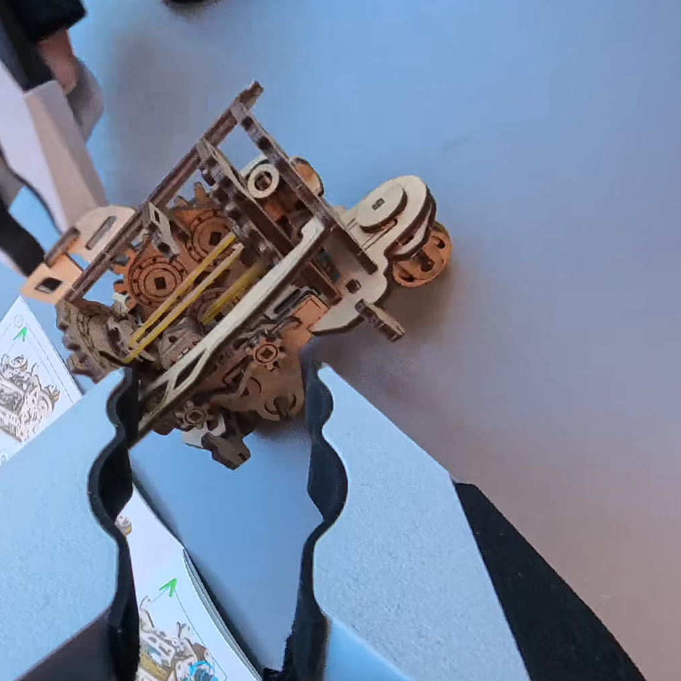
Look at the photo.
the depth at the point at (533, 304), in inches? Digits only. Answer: 7.1
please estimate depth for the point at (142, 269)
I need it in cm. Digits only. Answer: 15.5
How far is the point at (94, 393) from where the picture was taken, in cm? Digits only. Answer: 11.0
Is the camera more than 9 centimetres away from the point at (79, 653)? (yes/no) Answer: No
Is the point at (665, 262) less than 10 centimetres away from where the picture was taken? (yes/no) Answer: No
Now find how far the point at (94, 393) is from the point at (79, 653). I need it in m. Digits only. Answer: 0.063
